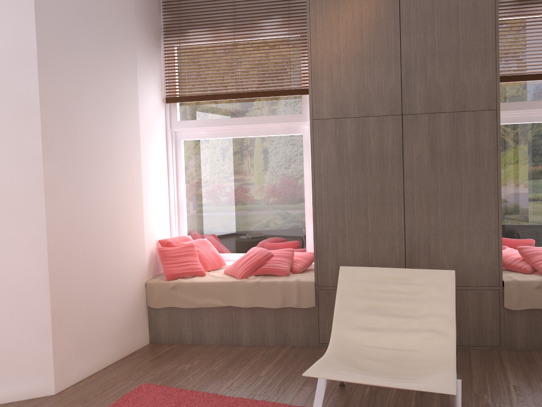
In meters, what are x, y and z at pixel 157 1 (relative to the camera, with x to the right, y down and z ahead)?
(-1.05, -1.87, 4.35)

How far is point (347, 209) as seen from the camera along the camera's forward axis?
3.67 metres

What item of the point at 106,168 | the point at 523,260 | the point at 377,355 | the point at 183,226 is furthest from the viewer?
the point at 183,226

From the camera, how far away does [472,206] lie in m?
3.53

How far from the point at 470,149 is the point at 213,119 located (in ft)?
7.48

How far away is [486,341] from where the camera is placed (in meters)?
3.56

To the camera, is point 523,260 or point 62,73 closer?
point 62,73

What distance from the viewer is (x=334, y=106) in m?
3.64

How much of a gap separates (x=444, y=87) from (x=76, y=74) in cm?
266

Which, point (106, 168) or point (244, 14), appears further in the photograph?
point (244, 14)

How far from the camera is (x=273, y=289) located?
12.3 ft

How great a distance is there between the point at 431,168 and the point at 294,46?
1673 mm

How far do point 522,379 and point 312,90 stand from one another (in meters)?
2.50

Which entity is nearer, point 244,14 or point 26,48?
point 26,48

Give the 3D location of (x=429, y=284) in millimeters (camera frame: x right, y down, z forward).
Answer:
(942, 480, 2790)

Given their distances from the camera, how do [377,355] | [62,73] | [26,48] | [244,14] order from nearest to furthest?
[377,355] < [26,48] < [62,73] < [244,14]

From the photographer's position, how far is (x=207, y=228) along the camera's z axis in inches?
181

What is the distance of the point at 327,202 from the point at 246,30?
1.82m

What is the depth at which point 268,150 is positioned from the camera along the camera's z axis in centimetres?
446

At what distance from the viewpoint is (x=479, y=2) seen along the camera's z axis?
3458mm

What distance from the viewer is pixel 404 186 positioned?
3595 mm

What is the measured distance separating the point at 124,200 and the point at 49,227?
0.76 metres

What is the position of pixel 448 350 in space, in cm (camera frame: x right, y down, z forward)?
(96, 80, 254)
